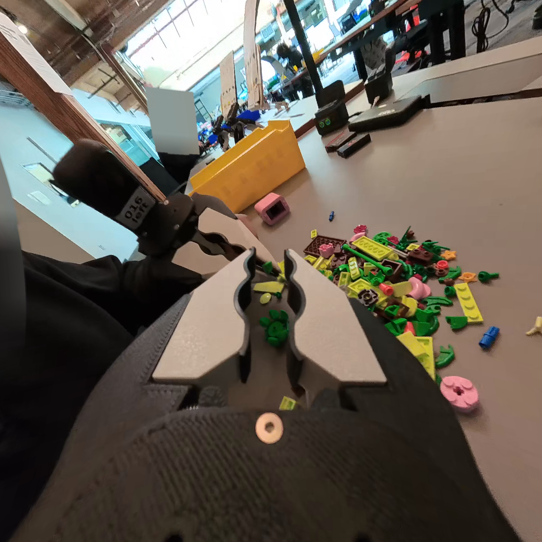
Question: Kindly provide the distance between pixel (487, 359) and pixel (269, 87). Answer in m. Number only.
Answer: 5.98

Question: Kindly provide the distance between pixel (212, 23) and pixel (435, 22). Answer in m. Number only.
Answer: 5.23

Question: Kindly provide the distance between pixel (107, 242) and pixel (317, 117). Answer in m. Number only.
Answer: 4.67

